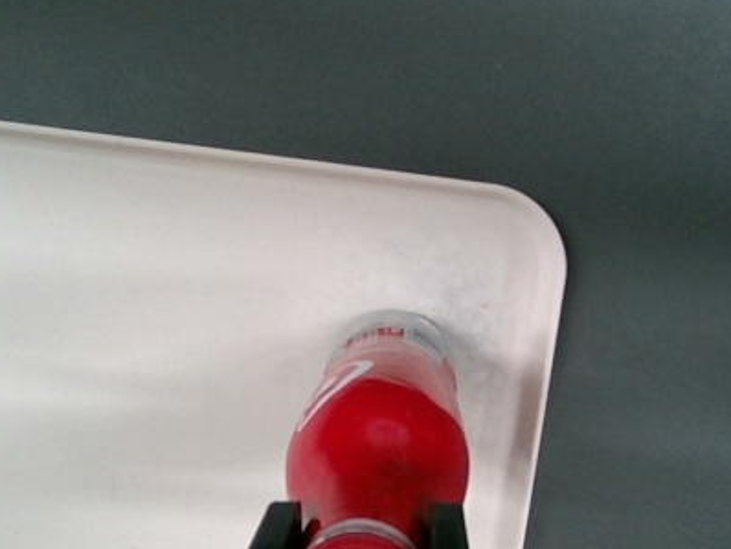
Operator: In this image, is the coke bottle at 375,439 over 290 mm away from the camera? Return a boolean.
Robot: false
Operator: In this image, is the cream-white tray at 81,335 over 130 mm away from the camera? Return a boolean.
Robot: true
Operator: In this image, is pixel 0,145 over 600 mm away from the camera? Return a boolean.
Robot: false
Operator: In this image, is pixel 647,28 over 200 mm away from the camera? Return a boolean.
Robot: true
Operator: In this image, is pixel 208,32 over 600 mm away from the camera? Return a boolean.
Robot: false
